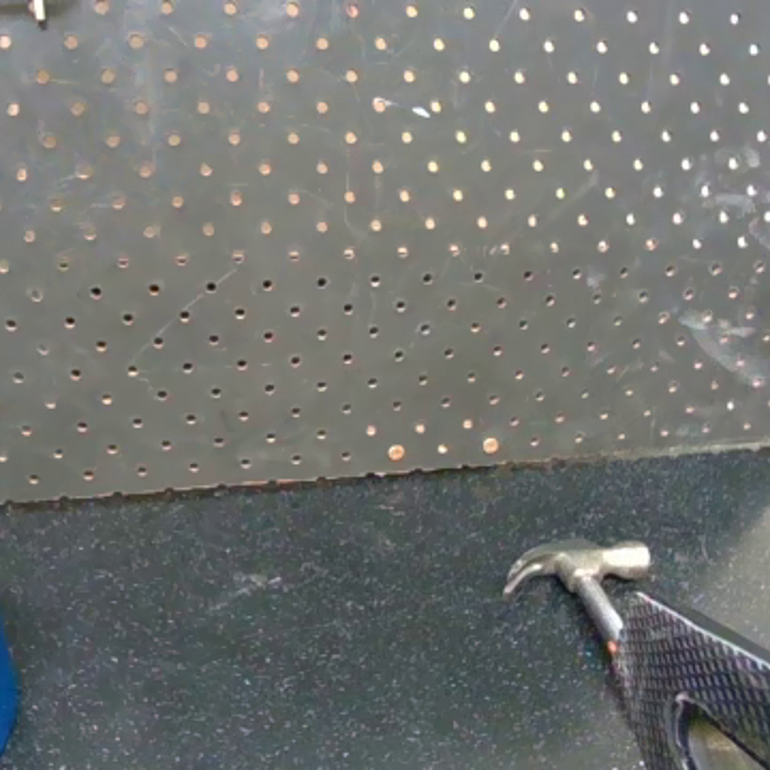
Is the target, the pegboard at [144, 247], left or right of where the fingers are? left
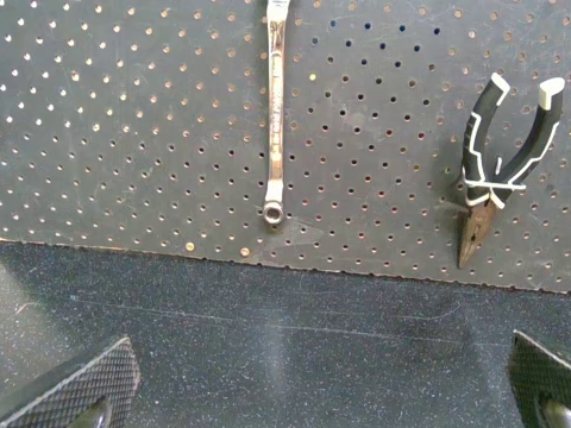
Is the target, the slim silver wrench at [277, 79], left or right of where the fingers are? left
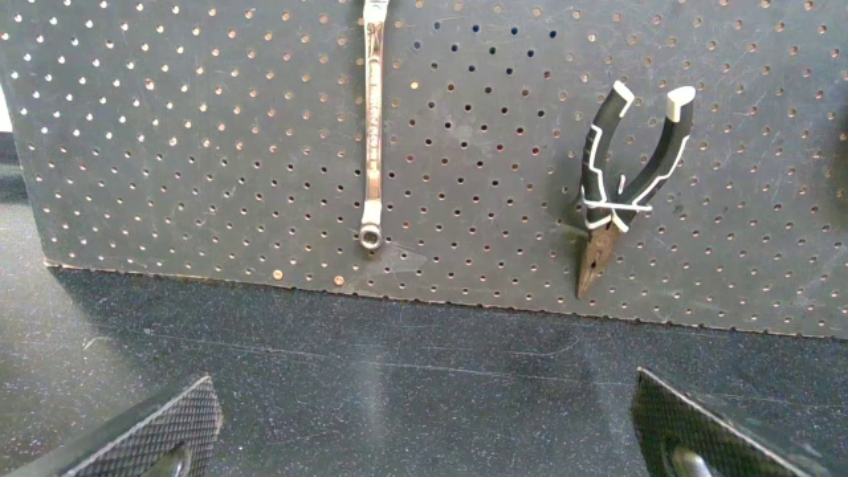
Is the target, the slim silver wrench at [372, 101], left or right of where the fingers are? left
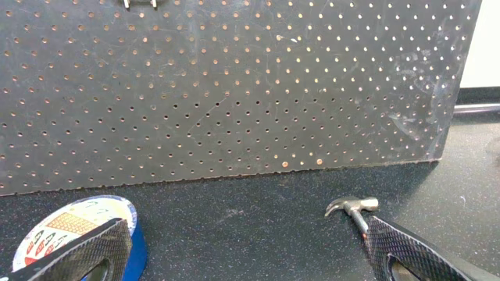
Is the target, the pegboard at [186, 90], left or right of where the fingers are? left
